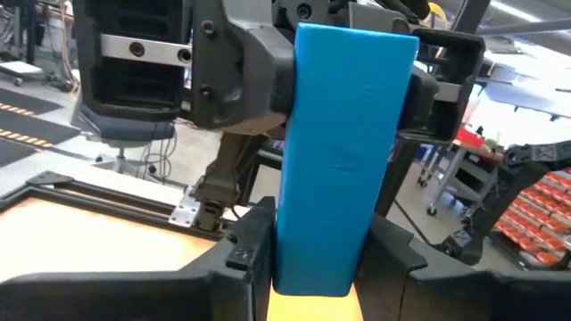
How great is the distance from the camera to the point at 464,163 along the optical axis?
3.74 metres

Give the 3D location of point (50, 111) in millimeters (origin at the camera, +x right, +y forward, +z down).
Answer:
(-2463, 2962, -543)

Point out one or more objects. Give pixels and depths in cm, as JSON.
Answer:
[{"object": "block", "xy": [343, 152], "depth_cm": 7.5}]

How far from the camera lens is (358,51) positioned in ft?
0.22

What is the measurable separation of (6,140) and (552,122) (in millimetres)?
6324

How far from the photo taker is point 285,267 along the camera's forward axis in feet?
0.28

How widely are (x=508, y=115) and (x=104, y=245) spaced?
538.8 centimetres

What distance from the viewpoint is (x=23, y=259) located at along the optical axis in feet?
1.51

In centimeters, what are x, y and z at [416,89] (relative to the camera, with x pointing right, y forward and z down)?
(3.4, 7.7, -2.0)

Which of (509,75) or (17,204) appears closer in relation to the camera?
(17,204)

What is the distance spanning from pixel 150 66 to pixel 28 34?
15.395 ft

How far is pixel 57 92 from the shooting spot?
349.2 centimetres

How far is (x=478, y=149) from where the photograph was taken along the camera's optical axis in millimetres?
3506

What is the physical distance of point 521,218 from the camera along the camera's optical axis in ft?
10.11

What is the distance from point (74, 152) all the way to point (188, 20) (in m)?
2.84

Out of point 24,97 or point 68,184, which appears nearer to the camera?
point 68,184

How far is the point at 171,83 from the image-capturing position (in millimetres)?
133

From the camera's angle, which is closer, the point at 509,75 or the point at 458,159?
the point at 458,159
